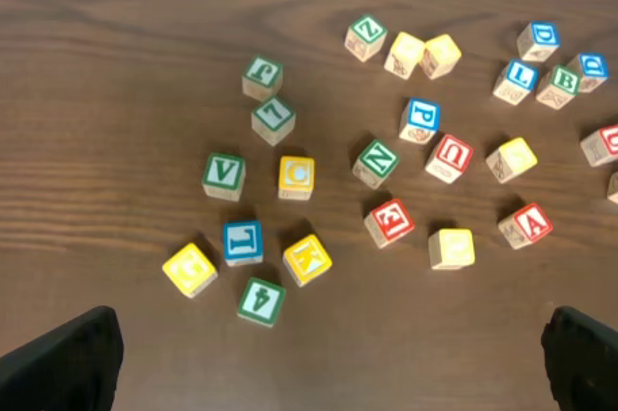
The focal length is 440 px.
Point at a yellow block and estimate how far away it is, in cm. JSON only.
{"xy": [188, 269], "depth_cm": 34.3}
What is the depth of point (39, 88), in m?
0.411
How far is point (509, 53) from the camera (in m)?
0.507
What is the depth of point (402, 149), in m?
0.442
